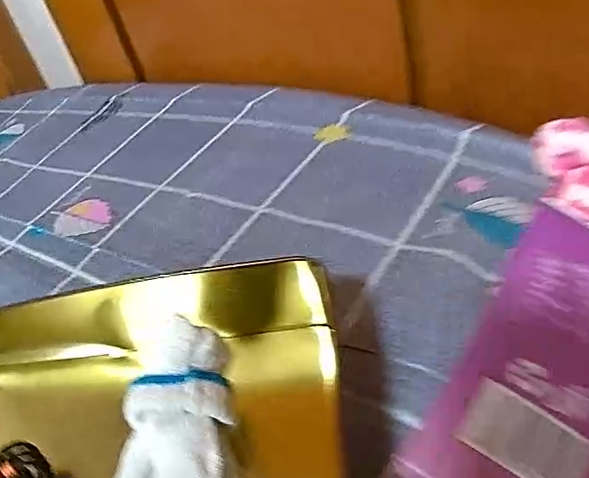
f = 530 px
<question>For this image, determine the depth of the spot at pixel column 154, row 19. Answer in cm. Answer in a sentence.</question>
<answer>The photo places the spot at pixel column 154, row 19 at a depth of 58.9cm.</answer>
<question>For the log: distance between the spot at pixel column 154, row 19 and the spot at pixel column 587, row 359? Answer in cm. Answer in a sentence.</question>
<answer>Between the spot at pixel column 154, row 19 and the spot at pixel column 587, row 359, the distance is 59.8cm.</answer>
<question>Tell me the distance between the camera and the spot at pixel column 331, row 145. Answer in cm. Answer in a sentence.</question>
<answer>From the viewpoint of this photo, the spot at pixel column 331, row 145 is 42.1cm away.</answer>
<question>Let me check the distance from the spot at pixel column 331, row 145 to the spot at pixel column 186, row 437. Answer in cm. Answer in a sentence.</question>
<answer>A straight line from the spot at pixel column 331, row 145 to the spot at pixel column 186, row 437 would be 27.8cm long.</answer>
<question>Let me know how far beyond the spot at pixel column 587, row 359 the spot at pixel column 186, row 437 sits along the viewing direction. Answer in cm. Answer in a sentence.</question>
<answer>Seen from the camera, the spot at pixel column 186, row 437 lies further off than the spot at pixel column 587, row 359 by about 6.8cm.</answer>
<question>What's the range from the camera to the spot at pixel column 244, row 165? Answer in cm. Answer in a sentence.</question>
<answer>The spot at pixel column 244, row 165 lies at roughly 42.5cm from the camera.</answer>
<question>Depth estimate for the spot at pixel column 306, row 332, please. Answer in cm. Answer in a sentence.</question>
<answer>In this image, the depth of the spot at pixel column 306, row 332 is roughly 27.9cm.</answer>
